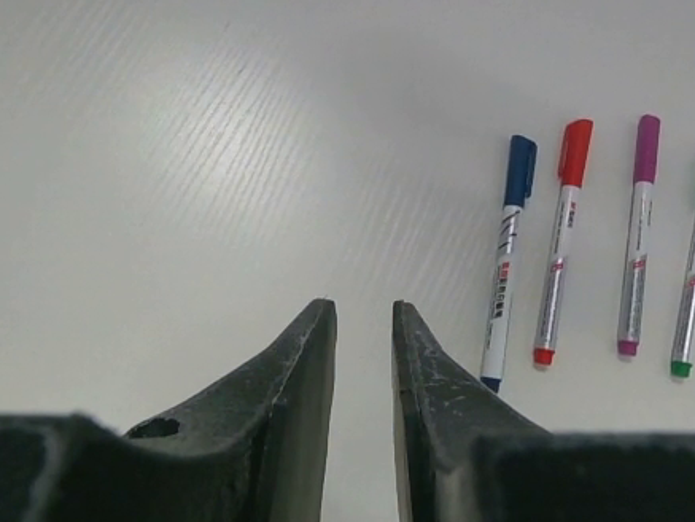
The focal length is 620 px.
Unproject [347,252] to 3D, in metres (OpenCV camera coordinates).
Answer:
(0.000, -0.005, 0.321)

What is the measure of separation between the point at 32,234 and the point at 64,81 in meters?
0.077

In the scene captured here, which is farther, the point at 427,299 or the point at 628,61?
the point at 628,61

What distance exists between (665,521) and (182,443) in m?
0.054

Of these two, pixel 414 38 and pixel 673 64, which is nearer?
pixel 414 38

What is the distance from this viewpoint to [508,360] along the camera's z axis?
1.070 feet

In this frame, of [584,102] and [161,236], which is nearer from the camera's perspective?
[161,236]

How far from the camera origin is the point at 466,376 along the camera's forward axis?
0.099 m

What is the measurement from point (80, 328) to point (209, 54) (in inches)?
5.92

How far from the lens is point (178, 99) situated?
0.319 meters

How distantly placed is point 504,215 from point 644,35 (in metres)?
0.157

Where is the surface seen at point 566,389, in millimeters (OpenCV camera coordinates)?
(118, 69, 328)

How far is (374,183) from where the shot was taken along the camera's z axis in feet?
1.078

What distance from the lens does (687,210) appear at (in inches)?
14.05

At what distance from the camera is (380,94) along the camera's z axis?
33.7 cm

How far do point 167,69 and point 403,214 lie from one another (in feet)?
0.466

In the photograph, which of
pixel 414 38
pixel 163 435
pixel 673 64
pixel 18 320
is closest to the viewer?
pixel 163 435

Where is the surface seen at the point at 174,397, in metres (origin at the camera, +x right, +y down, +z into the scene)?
(-0.080, 0.063, 0.298)

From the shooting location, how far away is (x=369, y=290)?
32.0 cm

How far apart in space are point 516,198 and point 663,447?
313 mm

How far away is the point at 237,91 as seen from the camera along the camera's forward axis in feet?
1.065

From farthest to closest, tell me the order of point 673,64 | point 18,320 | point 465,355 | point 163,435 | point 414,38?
point 673,64, point 414,38, point 465,355, point 18,320, point 163,435

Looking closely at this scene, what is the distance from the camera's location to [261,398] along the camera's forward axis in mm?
90
